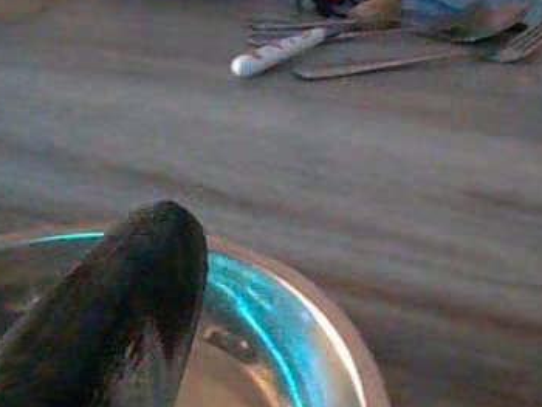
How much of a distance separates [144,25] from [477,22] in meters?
0.220

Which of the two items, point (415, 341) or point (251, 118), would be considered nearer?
point (415, 341)

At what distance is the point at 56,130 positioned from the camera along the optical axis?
0.956 feet

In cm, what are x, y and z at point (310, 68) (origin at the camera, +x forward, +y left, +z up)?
(35.5, -2.3, 7.6)

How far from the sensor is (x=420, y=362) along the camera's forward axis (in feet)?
0.554

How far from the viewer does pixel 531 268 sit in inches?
7.88

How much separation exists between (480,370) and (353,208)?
8.5cm

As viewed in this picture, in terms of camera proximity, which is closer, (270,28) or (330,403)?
(330,403)

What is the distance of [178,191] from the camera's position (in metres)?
0.247

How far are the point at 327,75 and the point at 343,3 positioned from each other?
13.7 cm

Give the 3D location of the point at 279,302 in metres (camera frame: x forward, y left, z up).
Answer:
(0.161, -0.002, -0.025)

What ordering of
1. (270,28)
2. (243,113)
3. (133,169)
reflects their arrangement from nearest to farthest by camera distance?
(133,169)
(243,113)
(270,28)

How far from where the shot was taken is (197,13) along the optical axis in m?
0.442

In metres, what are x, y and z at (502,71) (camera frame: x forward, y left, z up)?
(0.353, -0.136, 0.077)

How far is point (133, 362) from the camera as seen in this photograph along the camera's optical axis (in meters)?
0.072

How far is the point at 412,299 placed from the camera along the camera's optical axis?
0.191m

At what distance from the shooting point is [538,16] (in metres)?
0.420

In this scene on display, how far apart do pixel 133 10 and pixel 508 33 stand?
257 millimetres

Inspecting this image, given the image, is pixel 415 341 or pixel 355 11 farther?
pixel 355 11

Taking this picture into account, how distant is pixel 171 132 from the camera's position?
29.0 centimetres

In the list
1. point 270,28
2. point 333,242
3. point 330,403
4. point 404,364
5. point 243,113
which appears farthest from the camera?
point 270,28

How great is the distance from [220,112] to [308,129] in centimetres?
4.6

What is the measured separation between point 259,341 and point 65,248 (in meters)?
0.061
